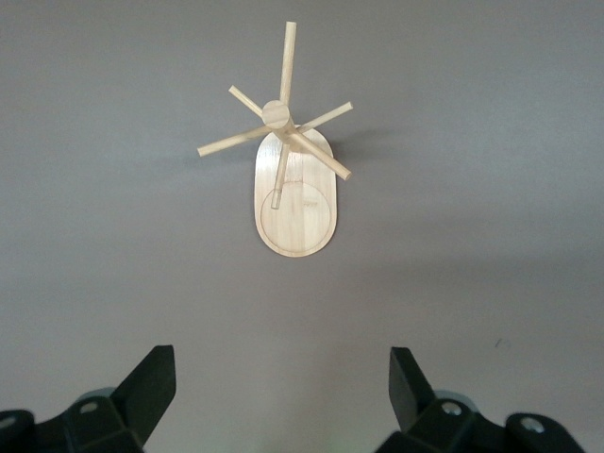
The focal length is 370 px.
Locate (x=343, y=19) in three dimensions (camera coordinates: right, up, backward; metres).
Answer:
(0.062, 0.338, -0.581)

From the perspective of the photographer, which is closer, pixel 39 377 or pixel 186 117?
pixel 186 117

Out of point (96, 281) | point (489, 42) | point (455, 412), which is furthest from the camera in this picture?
point (96, 281)

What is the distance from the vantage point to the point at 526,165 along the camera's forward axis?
60.3cm

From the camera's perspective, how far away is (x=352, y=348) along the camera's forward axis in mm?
651

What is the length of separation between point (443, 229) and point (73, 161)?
25.25 inches

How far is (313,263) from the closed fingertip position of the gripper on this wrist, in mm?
470

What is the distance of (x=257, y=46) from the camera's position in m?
0.590

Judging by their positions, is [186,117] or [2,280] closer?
[186,117]

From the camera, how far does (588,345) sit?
0.640 metres

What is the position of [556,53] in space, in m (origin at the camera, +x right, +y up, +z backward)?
(0.401, 0.283, -0.578)

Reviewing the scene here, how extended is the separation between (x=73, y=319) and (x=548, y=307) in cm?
84.7

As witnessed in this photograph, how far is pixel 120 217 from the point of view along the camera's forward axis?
63.1 centimetres

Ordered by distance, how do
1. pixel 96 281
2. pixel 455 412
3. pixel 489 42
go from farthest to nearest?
1. pixel 96 281
2. pixel 489 42
3. pixel 455 412

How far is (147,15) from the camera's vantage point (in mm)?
586

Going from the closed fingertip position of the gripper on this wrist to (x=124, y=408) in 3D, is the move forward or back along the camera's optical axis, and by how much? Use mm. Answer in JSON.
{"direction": "back", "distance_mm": 51}

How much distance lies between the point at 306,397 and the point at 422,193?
419 mm

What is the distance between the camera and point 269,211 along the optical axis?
614mm

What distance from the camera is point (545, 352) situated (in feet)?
2.112

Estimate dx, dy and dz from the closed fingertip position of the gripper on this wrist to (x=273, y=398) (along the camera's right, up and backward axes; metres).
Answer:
(-0.048, -0.246, -0.504)

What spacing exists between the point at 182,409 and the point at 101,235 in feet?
1.149

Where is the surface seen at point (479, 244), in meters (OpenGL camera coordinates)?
(0.299, -0.024, -0.622)

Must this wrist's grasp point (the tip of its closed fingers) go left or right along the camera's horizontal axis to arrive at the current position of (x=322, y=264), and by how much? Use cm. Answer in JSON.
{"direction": "right", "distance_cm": 4.0}

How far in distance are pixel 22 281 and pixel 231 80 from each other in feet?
1.695

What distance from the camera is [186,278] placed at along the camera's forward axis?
643 millimetres

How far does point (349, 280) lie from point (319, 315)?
8.2 centimetres

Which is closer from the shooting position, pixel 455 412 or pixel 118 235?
pixel 455 412
